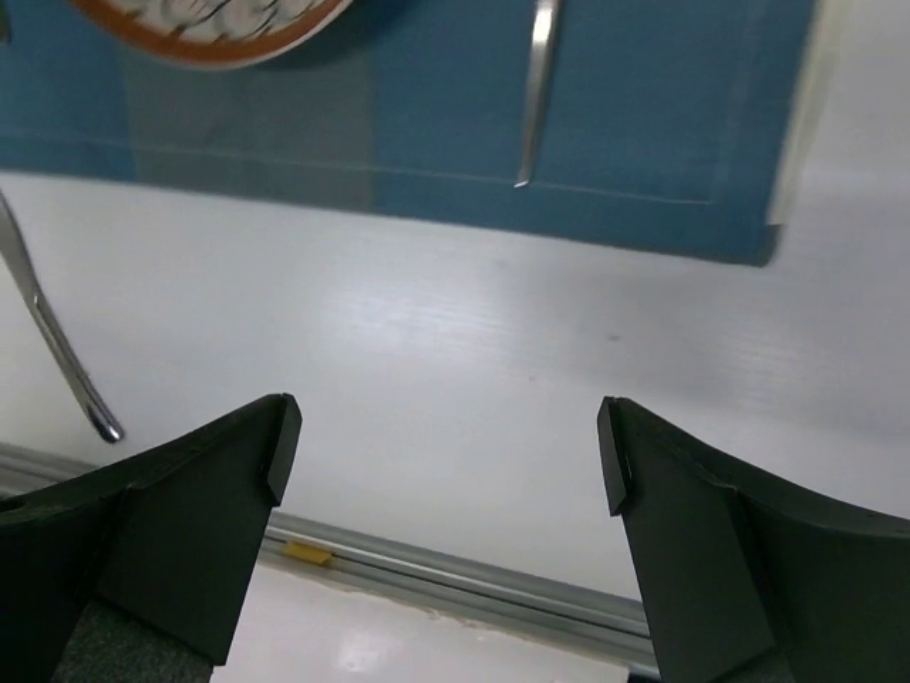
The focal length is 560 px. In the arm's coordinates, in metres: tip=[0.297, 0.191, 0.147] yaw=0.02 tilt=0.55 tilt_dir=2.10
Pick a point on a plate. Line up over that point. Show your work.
Plate: at (204, 34)
Going straight down, the gripper lands at: (538, 275)
Offset right in the image ≈ -0.141 m
Offset up in the image ≈ 0.104 m
Image right, in the arm's axes = (cos(yaw), sin(yaw)) = (cos(0.02), sin(0.02)) = (1.000, 0.020)
Image up, in the arm's axes = (-sin(yaw), cos(yaw)) = (-0.020, 1.000)
Move = offset right × image right + offset up × image up = -0.141 × (1.000, 0.020) + 0.104 × (-0.020, 1.000) = (-0.143, 0.101) m
Target = tip + move = (0.297, 0.191) + (-0.143, 0.101) = (0.154, 0.292) m
Length of the move = √((-0.143)² + 0.101²) = 0.175 m
Already lined up (within 0.02 m)? 0.175 ≥ 0.02, so no
